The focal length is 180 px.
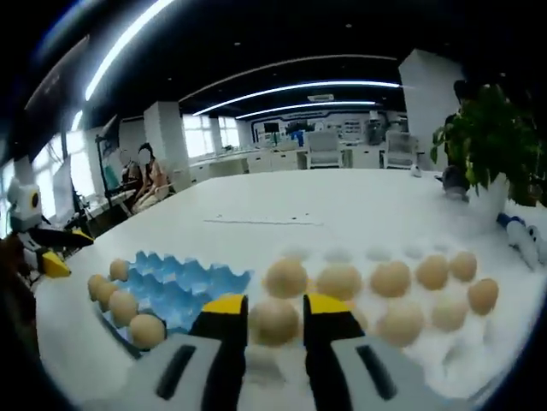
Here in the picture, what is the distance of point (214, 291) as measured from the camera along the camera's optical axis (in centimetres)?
17.6

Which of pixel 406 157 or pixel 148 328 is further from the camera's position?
pixel 406 157

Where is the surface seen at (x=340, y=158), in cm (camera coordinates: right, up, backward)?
(87.2, 71.5, -224.0)

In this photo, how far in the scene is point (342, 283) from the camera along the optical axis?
0.143 m

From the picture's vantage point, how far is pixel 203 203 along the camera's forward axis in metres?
0.595

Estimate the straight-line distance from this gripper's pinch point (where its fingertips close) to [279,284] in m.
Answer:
0.032

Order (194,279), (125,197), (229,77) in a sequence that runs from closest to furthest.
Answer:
1. (194,279)
2. (125,197)
3. (229,77)

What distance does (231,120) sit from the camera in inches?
229.30

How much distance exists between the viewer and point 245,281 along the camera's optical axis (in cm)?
19.0

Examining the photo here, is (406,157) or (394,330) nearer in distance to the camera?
(394,330)

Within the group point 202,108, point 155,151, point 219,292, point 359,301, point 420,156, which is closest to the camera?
point 359,301

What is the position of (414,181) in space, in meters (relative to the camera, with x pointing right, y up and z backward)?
(0.541, 0.117, -0.544)

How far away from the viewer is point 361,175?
2.266 ft

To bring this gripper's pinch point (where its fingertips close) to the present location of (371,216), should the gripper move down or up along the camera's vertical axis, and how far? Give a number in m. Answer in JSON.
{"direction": "up", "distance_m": 0.046}

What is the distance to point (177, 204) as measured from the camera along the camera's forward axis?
0.650 m

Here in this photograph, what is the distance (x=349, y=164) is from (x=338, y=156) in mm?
267

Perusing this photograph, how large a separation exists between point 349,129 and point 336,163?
4.608 meters

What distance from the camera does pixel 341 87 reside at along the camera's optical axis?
461.8 centimetres

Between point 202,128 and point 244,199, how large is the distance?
6.033m

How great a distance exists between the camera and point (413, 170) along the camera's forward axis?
61.3 centimetres

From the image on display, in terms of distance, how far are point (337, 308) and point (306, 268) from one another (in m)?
0.103

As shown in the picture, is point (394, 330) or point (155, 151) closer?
point (394, 330)

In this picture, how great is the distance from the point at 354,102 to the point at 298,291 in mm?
6862

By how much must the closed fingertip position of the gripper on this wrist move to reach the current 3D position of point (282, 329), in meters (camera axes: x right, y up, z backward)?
(-0.007, -0.030, 0.017)

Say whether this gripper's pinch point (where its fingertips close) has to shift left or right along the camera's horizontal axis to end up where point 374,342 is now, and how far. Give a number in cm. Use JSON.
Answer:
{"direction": "right", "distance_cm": 2.6}

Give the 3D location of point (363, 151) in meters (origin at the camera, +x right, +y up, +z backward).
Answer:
(1.187, 0.821, -2.126)

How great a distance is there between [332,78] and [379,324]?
5249 millimetres
